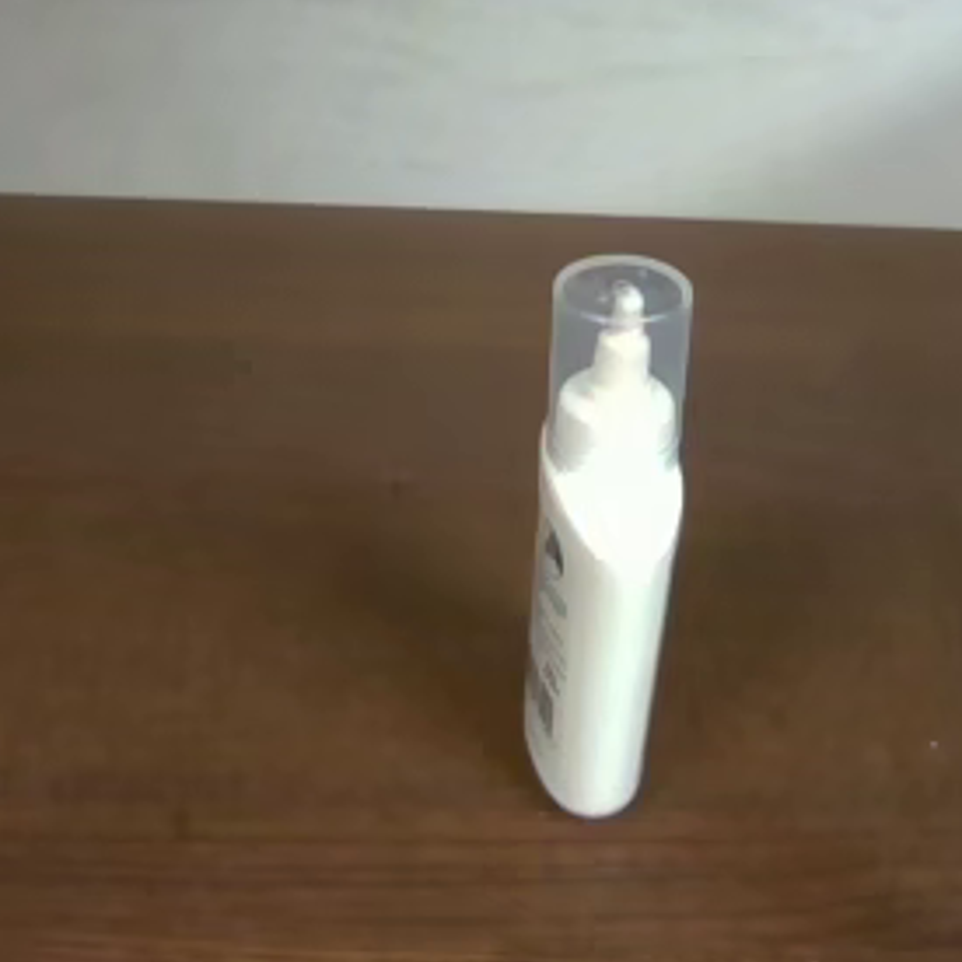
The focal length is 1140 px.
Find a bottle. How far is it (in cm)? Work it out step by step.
Pixel: (610, 477)
Opposite edges: (542, 533), (678, 540)
Span in the image = sqrt((678 - 542)**2 + (540 - 533)**2) = 136 px
Actual span ~ 3.0 cm
Distance = focal length * actual span / span in the image = 1140 * 3.0 / 136 = 25.1 cm
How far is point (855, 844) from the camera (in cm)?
28.5
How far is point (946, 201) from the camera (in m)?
0.617
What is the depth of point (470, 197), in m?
0.622
